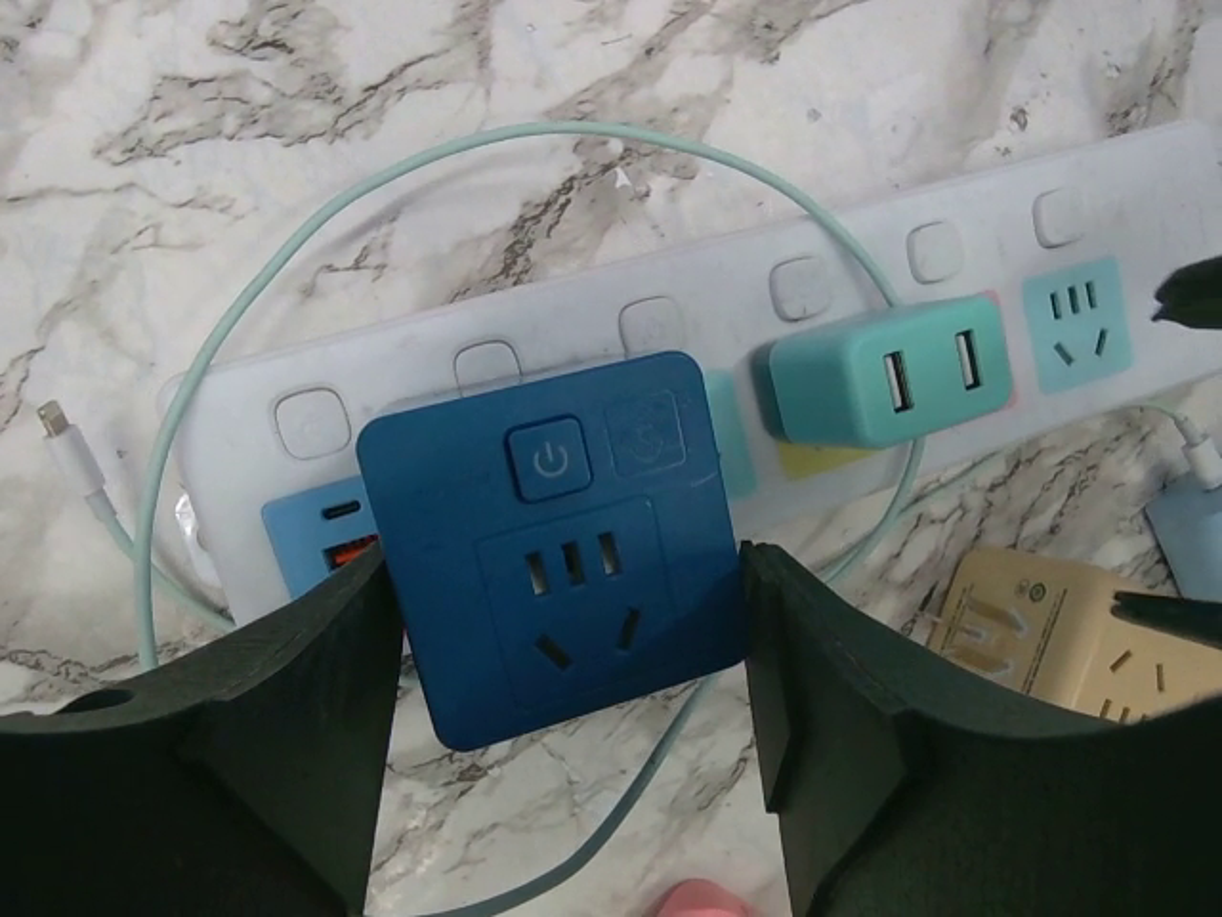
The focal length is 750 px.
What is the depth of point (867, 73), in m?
0.235
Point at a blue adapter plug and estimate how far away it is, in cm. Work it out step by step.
Pixel: (554, 478)
Edges: (398, 589), (725, 512)
Apparent size = sqrt((725 - 398)**2 + (589 - 512)**2) = 336 px
Actual size ~ 5.7 cm
Distance = focal length * actual size / apparent size = 750 * 5.7 / 336 = 12.7 cm
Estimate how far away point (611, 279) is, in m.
0.191
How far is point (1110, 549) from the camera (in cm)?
25.9
